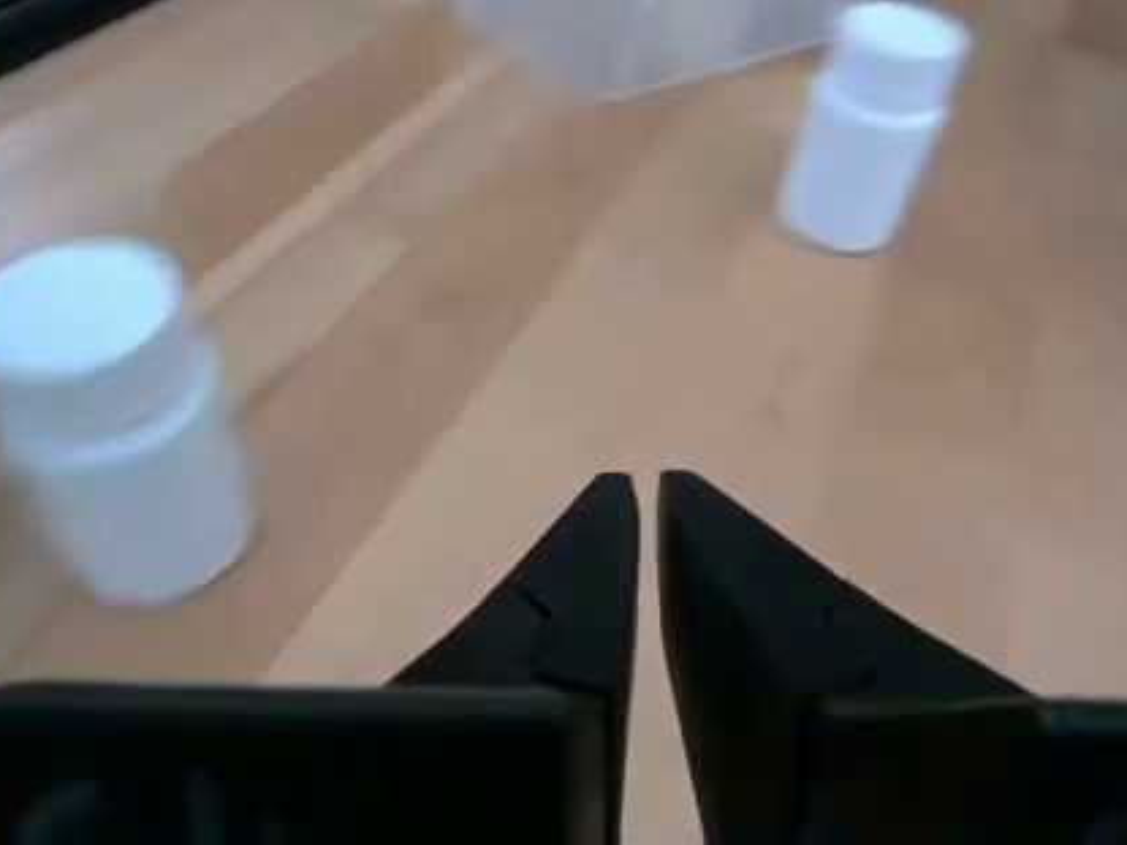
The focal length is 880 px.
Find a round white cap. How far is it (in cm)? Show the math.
Position in the image: (900, 47)
Opposite edges: (836, 37), (955, 77)
Size in pixels = √((955 - 836)² + (77 - 37)²) = 126 px
Physical size ≈ 3.7 cm
Depth = focal length · physical size / size in pixels = 880 · 3.7 / 126 = 25.8 cm
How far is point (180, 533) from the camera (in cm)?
18.1
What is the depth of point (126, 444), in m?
0.16
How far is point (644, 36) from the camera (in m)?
0.34
